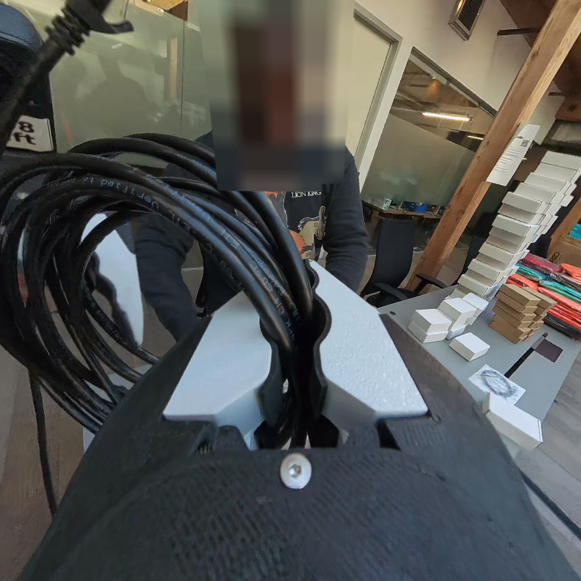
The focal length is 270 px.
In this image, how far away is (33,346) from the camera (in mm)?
140

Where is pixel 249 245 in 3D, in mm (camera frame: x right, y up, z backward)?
(-14, 16, -94)

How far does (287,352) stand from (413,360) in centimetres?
4.0

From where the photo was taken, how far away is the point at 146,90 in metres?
1.791

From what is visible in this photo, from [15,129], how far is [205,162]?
172 mm

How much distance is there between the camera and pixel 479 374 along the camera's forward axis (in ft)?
3.662

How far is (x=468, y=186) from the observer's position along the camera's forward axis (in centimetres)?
217.8

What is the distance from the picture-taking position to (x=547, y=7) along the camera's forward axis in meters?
3.086

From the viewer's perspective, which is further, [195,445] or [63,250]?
[63,250]

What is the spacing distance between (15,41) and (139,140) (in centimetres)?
10.9

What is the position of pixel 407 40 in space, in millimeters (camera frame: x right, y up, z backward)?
(1149, 2440, -2494)

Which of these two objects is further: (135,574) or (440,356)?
(440,356)

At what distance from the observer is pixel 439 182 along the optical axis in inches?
164.23

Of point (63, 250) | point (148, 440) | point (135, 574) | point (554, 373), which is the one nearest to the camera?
point (135, 574)

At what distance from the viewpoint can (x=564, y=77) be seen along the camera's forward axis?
4259mm

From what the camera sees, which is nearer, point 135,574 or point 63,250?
point 135,574

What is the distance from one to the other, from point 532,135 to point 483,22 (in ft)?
6.854

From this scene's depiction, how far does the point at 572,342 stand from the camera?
1595 mm

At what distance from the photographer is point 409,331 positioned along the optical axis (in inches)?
50.37

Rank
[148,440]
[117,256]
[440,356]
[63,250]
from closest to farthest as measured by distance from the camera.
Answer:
1. [148,440]
2. [63,250]
3. [117,256]
4. [440,356]

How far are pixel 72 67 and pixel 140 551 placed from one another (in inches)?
93.90

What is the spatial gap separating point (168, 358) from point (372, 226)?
14.775ft

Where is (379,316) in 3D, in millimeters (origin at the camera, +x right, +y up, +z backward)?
(32, -9, -94)
